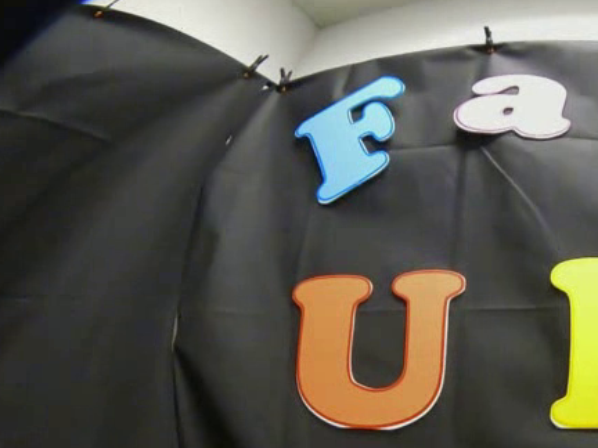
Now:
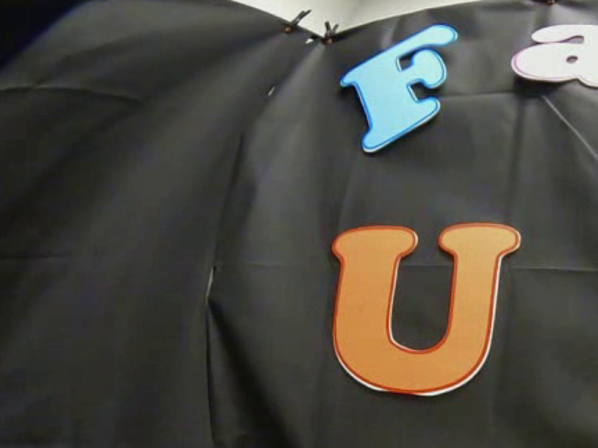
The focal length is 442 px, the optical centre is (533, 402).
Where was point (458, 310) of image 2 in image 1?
[413, 350]
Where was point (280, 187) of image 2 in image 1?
[240, 237]
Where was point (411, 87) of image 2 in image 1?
[362, 140]
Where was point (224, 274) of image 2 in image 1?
[189, 322]
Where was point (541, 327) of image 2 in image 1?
[487, 360]
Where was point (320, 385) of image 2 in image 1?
[286, 424]
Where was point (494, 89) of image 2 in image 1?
[438, 141]
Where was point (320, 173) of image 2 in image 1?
[278, 223]
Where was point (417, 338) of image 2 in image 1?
[376, 377]
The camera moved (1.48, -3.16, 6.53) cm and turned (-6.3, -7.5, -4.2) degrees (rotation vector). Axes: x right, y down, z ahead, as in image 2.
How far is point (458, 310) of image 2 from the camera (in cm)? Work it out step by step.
Match in image 1: (413, 350)
Lens distortion: too large to triangulate
Depth ≈ 61.3 cm
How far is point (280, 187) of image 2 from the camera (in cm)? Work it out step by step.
Match in image 1: (240, 237)
Lens distortion: too large to triangulate
Depth ≈ 63.0 cm
